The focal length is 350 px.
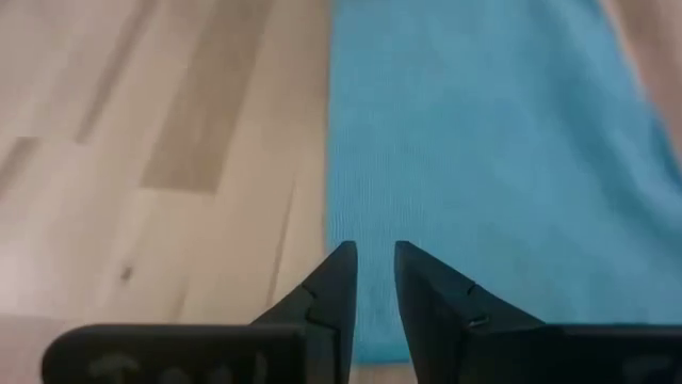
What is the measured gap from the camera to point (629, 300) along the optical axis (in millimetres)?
167

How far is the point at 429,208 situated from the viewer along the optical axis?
19.0cm

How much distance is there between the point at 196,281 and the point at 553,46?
0.278m

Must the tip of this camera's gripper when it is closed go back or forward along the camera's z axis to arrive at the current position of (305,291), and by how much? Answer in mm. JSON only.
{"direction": "back", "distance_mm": 39}

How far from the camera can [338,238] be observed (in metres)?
0.183

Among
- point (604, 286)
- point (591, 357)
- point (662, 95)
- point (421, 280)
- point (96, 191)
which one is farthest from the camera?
point (662, 95)

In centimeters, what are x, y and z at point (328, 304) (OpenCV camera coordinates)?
(-0.3, 2.1, 6.5)

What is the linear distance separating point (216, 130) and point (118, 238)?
0.081 m

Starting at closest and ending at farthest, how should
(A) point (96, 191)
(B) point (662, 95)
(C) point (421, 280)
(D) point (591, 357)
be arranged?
(D) point (591, 357) → (C) point (421, 280) → (A) point (96, 191) → (B) point (662, 95)

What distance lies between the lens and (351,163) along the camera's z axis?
203 millimetres

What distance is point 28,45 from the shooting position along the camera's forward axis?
24.9cm

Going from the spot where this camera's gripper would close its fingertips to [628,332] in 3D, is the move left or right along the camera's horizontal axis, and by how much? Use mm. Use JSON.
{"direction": "right", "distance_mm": 19}

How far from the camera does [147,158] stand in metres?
0.206

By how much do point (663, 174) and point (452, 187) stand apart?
12.4cm

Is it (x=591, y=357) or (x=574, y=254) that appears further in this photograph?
(x=574, y=254)

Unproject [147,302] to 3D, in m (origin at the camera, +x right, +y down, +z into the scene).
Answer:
(-0.096, 0.053, 0.169)

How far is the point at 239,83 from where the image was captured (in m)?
0.231

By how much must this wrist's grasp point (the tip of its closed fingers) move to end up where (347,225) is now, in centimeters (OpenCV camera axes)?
(-0.8, -0.2, 7.7)

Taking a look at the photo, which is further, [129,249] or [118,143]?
[118,143]

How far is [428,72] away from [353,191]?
0.105 m

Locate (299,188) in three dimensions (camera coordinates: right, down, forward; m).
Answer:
(-0.024, -0.003, 0.196)

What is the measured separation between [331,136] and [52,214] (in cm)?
16.3

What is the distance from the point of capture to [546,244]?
180 millimetres

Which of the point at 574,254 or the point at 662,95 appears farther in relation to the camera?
the point at 662,95

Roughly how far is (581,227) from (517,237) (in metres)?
0.036

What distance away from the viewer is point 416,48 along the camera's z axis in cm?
24.5

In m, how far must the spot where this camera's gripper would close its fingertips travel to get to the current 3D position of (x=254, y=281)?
0.088
